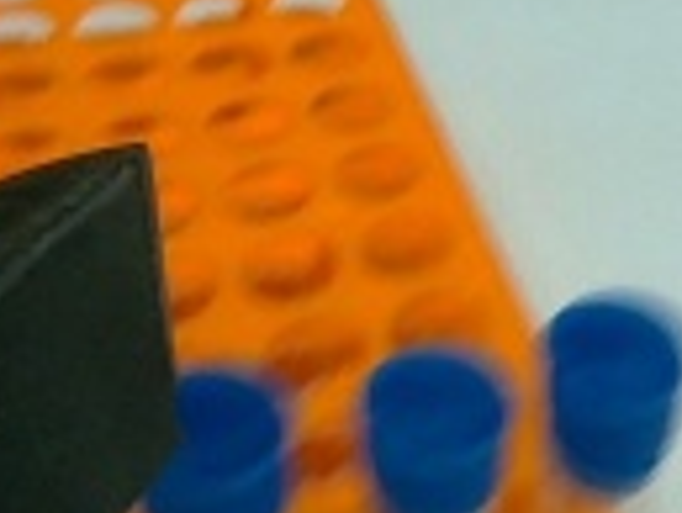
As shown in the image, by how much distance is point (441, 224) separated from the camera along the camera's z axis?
0.770 ft

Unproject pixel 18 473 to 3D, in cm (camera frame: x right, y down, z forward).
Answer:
(-1.8, 1.3, 7.6)

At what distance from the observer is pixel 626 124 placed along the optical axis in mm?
331

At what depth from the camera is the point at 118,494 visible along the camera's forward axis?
0.283ft

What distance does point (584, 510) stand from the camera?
134mm

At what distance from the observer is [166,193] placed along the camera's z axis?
0.797 ft

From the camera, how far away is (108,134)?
0.26 metres

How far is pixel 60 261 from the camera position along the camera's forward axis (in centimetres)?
7.9

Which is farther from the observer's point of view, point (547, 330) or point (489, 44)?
point (489, 44)

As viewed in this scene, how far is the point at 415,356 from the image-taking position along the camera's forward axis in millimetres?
127

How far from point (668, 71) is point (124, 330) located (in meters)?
0.29

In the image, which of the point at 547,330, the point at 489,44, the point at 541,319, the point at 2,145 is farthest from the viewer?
the point at 489,44

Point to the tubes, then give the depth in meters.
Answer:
(409,431), 0.121 meters

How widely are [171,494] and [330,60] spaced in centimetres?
17.5

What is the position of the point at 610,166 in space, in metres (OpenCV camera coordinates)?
(0.076, -0.025, 0.319)

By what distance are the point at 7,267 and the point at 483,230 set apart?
0.540ft

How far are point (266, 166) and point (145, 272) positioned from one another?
0.16 metres

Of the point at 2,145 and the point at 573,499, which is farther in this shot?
the point at 2,145
